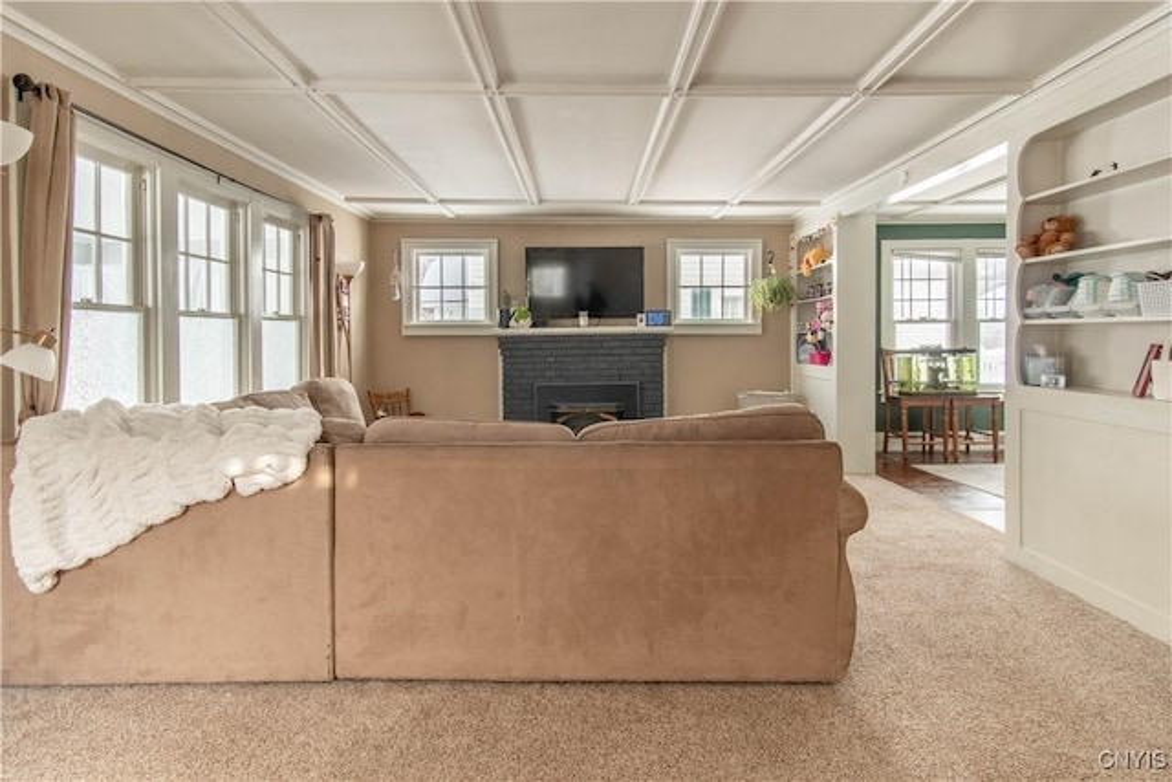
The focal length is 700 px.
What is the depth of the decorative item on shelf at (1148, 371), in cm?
291.2
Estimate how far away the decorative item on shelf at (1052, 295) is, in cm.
339.8
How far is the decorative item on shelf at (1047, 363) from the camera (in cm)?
349.0
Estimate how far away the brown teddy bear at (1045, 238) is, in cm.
338.9
